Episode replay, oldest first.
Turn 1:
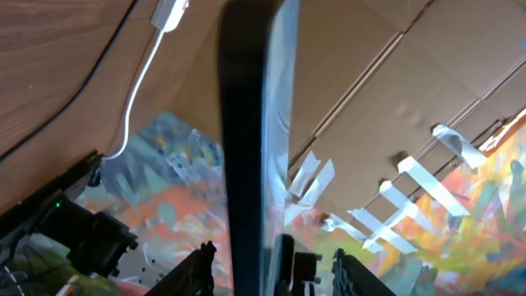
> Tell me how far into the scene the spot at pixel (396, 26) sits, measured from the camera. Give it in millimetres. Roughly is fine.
813 mm
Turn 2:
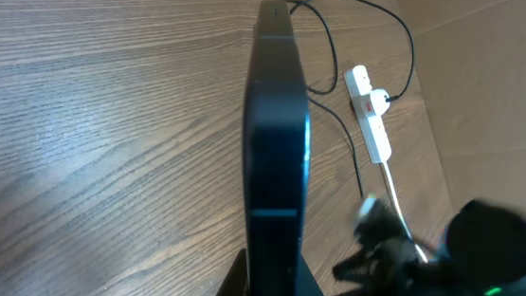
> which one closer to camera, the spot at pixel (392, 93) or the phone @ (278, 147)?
The phone @ (278, 147)
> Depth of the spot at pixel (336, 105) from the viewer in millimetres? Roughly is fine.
595 mm
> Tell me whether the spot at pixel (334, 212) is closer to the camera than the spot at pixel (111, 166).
No
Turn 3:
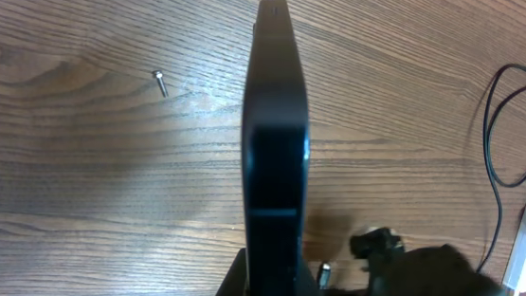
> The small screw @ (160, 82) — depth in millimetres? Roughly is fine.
265 mm
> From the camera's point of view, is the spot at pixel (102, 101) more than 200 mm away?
Yes
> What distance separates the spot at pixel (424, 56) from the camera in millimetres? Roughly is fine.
368 mm
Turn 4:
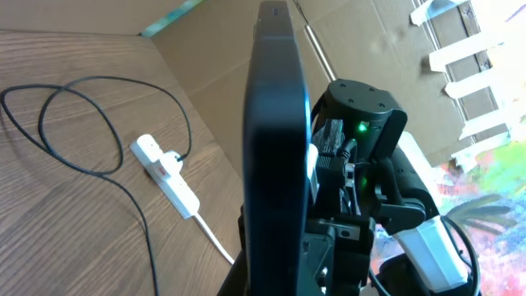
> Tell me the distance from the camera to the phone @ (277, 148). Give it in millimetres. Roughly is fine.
50 mm
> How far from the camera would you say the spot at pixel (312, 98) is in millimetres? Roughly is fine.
968 mm
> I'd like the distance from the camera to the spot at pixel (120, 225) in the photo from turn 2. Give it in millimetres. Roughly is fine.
311 mm
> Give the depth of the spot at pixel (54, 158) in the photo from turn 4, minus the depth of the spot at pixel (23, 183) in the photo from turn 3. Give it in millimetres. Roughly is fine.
250 mm
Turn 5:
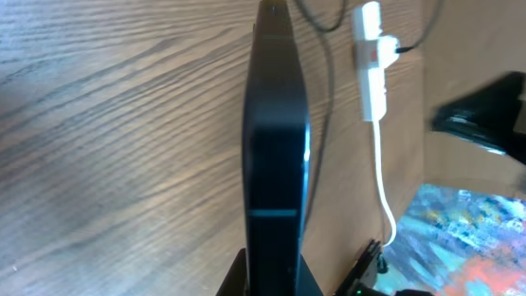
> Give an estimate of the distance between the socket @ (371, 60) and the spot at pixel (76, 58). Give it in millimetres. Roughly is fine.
439 mm
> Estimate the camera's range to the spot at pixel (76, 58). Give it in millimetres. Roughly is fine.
229 mm
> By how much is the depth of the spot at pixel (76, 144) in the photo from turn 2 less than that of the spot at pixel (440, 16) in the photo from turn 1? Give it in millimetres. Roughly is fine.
488 mm
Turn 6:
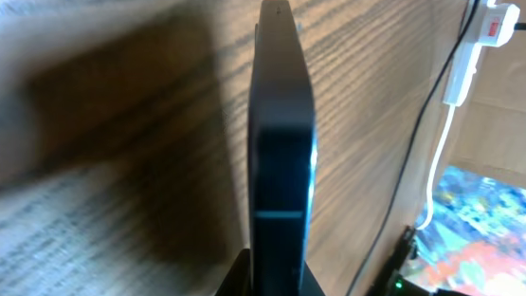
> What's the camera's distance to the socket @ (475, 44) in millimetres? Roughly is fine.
425 mm
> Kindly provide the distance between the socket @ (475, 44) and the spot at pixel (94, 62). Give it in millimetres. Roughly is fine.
502 mm
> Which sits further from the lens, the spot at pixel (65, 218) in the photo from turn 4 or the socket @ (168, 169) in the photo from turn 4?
The socket @ (168, 169) in the photo from turn 4
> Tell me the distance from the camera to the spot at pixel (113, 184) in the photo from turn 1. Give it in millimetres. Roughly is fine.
1198 mm
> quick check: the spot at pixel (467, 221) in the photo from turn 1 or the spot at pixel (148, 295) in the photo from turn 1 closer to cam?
The spot at pixel (148, 295) in the photo from turn 1
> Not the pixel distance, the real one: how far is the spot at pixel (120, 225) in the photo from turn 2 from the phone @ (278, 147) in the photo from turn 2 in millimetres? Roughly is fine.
306 mm
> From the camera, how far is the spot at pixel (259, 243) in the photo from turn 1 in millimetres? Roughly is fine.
77 mm
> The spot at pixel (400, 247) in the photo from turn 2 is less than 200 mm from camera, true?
No
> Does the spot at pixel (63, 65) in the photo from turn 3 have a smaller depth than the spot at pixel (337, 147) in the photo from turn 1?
Yes
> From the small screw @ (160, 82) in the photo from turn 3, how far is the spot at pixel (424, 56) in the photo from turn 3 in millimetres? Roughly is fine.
306 mm
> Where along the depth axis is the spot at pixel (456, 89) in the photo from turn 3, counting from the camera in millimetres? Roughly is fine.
398 mm
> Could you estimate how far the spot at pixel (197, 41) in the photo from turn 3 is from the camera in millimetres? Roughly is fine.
272 mm
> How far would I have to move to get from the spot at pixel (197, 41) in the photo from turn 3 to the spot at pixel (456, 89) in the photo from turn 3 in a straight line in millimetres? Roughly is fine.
339 mm
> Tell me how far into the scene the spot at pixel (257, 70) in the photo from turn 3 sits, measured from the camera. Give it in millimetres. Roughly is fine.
61 mm
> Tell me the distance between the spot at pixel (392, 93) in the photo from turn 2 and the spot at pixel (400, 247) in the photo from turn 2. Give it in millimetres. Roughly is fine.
563 mm
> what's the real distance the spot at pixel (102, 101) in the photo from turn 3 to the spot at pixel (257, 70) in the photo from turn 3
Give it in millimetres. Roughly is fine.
231 mm
